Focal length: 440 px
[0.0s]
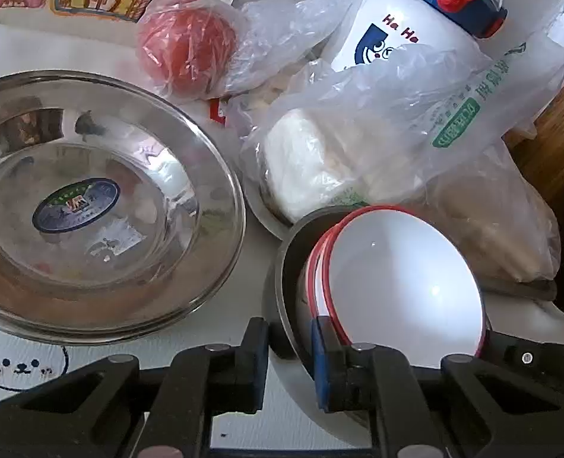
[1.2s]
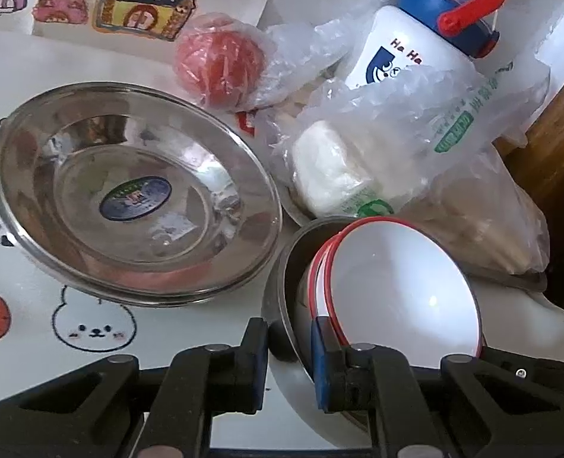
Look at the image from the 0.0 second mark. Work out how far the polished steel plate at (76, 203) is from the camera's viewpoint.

Approximately 20.6 cm

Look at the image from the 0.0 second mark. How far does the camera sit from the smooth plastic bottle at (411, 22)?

Approximately 28.7 cm

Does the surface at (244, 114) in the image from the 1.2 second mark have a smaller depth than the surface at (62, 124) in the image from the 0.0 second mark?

Nope

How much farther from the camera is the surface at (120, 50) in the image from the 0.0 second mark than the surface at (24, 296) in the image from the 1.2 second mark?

13.4 cm

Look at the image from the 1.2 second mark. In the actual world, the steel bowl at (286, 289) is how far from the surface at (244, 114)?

Approximately 22.5 cm

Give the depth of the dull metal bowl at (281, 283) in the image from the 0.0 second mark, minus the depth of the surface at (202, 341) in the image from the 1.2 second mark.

-4.1 cm

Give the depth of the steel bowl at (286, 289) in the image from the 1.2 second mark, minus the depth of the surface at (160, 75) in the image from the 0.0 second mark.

-10.8 cm

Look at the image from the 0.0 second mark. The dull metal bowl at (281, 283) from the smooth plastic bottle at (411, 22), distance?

Approximately 22.5 cm

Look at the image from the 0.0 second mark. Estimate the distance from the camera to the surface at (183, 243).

Approximately 20.8 cm

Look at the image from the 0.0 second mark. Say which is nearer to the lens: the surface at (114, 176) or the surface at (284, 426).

The surface at (284, 426)

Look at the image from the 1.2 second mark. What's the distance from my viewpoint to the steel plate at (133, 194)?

Approximately 25.0 cm

